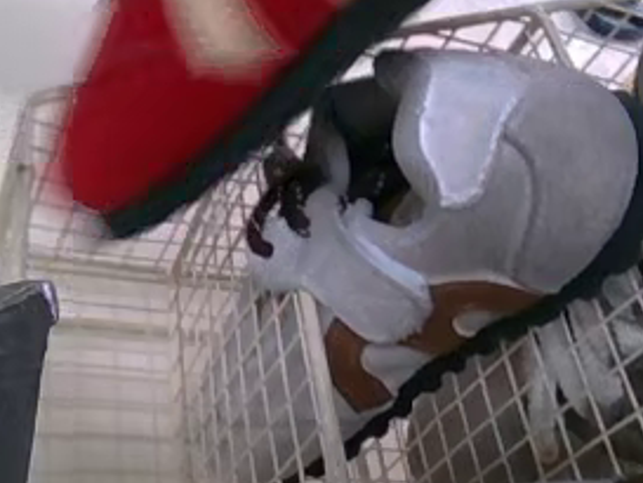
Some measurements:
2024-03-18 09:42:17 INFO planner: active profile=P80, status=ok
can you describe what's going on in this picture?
a grey shoe with brown patches and a dark sole is sitting tilted in a pale wire basket. a blurry red item with a dark edge is in front of it at the top left, and there's a dark piece at the left edge that's probably part of the gripper.

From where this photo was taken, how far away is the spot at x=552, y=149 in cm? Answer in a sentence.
The spot at x=552, y=149 has a depth from the camera of 19.6 centimeters.

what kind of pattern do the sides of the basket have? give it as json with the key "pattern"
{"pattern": "wire grid"}

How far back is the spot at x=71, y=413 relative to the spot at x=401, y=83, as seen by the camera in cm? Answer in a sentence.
The front-to-back separation from the spot at x=401, y=83 back to the spot at x=71, y=413 is 12.9 centimeters.

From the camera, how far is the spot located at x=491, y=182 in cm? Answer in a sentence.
The photo places the spot located at x=491, y=182 at a depth of 19.3 centimeters.

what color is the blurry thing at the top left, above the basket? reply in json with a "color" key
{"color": "red"}

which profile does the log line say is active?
profile P80

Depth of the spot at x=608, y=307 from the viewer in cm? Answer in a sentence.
The spot at x=608, y=307 has a depth from the camera of 24.2 centimeters.

